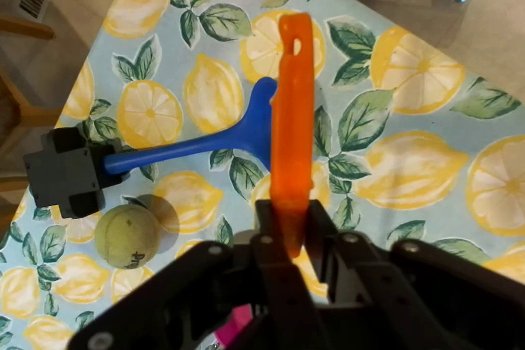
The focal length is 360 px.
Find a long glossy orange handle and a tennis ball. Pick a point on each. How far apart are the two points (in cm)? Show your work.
Long glossy orange handle: pixel (293, 99), depth ≈ 14.6 cm
Tennis ball: pixel (127, 238), depth ≈ 34.6 cm
Gap in the image plane ≈ 15.0 cm
Depth gap = 34.6 − 14.6 = 20.0 cm
Distance = √(gap in the image plane² + depth gap²) = √(15.0² + 20.0²) = 25.0 cm
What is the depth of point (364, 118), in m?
0.318
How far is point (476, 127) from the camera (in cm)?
29.2
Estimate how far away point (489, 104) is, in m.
0.287
